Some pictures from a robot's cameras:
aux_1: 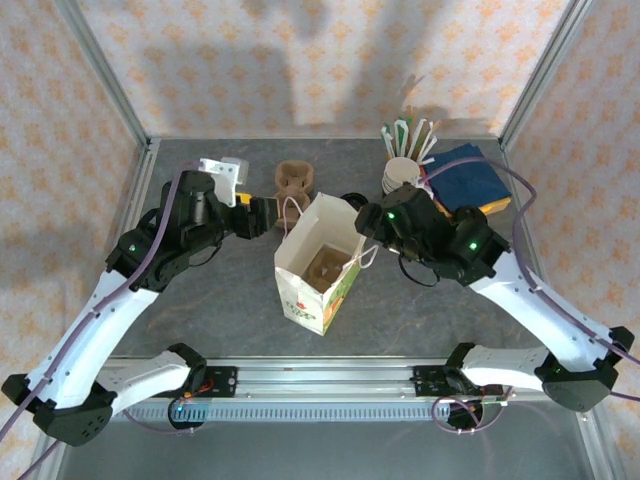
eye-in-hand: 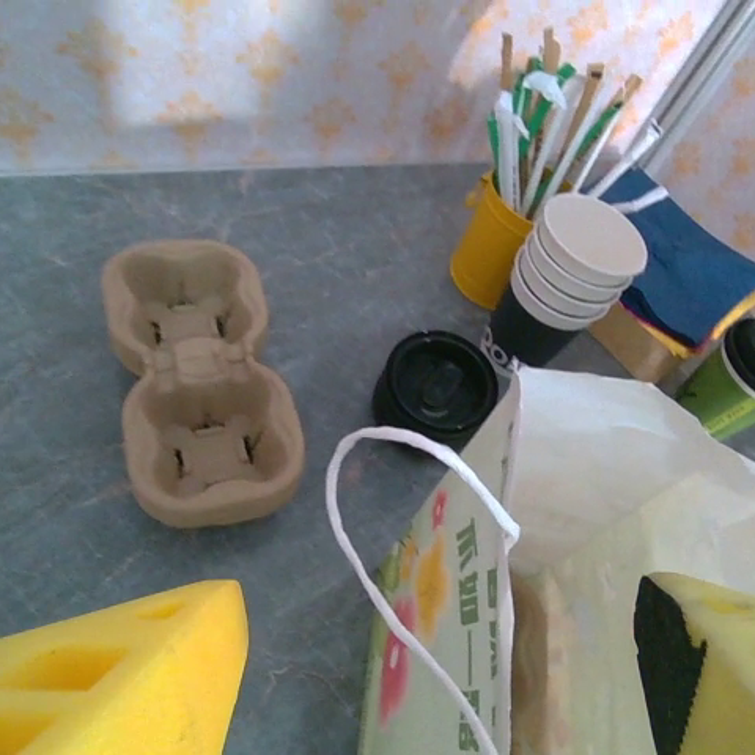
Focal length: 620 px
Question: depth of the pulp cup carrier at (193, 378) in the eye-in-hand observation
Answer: 406 mm.

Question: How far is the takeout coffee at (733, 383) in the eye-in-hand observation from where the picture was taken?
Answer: 534 mm.

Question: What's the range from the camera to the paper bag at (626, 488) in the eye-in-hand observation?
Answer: 311 mm.

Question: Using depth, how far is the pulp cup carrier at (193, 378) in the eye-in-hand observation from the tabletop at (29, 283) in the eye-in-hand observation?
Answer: 190 mm.

